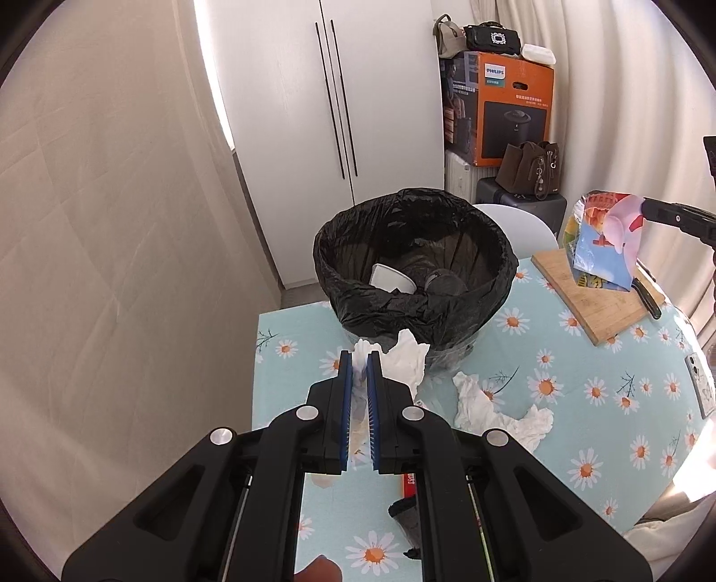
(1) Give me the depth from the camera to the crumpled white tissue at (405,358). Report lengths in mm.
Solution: about 141 mm
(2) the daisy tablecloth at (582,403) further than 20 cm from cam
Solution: yes
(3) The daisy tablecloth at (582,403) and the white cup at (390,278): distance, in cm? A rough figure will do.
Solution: about 38 cm
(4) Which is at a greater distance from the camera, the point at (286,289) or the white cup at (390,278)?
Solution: the point at (286,289)
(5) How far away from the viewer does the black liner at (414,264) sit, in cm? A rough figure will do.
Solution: about 49 cm
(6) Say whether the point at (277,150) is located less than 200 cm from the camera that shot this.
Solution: yes
